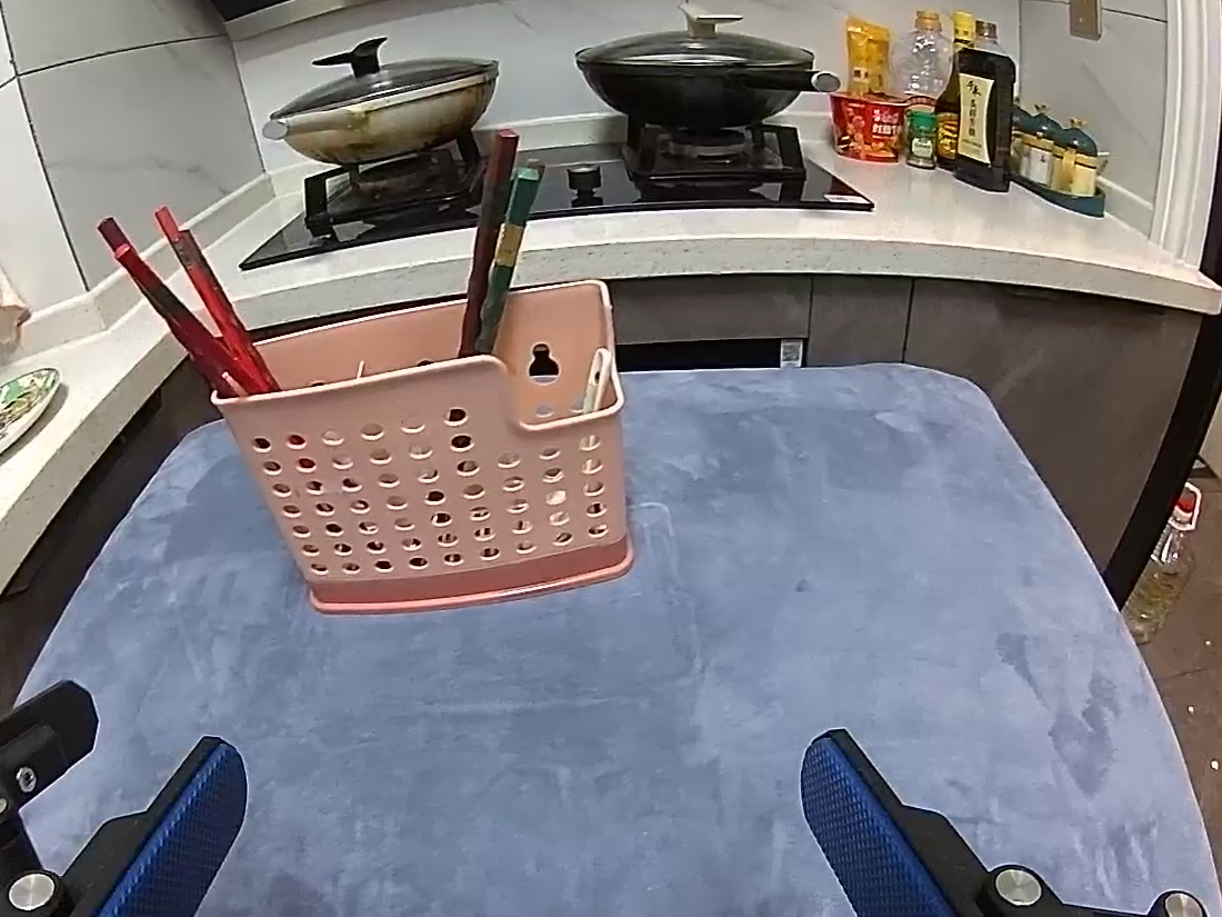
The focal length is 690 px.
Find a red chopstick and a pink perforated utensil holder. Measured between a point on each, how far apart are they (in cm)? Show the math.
Red chopstick: at (251, 369), depth ≈ 32.0 cm
Pink perforated utensil holder: at (418, 475), depth ≈ 31.6 cm
Difference across the image ≈ 10.5 cm
Depth difference = 32.0 - 31.6 = 0.4 cm
Total distance = √(difference across the image² + depth difference²) = √(10.5² + 0.4²) = 10.5 cm
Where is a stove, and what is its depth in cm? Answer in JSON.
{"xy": [659, 169], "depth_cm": 77.1}
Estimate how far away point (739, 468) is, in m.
0.420
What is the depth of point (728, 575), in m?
0.361
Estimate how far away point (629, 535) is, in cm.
37.1
